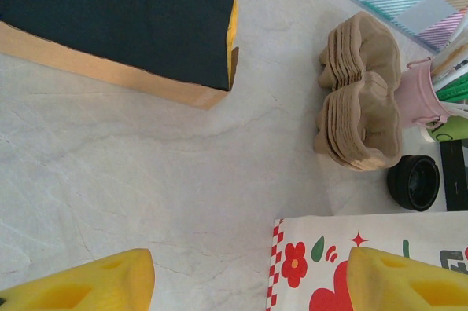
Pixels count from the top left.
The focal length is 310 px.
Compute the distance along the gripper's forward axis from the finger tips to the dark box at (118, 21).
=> roughly 24.3 centimeters
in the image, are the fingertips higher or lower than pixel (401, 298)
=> higher
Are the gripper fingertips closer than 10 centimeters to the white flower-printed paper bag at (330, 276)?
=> no
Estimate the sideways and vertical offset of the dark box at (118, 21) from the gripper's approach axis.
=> 12.1 centimeters to the left, 5.3 centimeters up
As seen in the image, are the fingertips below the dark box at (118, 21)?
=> yes
